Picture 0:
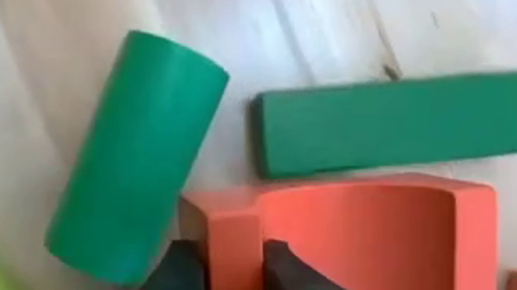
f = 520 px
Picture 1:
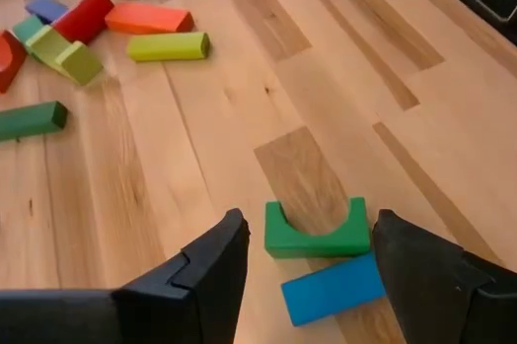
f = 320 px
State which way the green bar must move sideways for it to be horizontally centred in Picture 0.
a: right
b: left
b
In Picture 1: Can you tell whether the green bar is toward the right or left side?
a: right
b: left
b
